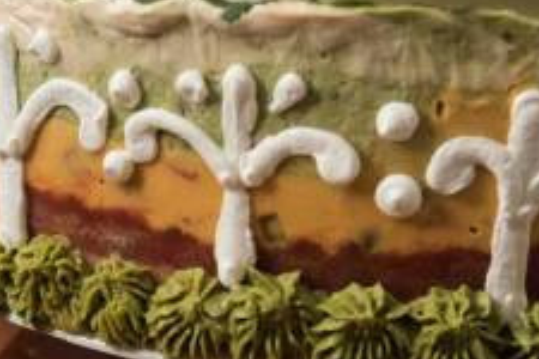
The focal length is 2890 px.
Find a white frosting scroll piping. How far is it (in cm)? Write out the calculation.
Pixel: (235, 161)
Edges: (123, 142), (350, 180)
Size in pixels = √((350 - 123)² + (180 - 142)²) = 230 px
Actual size ≈ 6.4 cm
Depth = focal length · actual size / size in pixels = 2890 · 6.4 / 230 = 80.4 cm
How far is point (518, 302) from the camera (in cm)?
79.6
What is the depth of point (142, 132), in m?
0.81
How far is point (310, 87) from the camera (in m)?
0.79
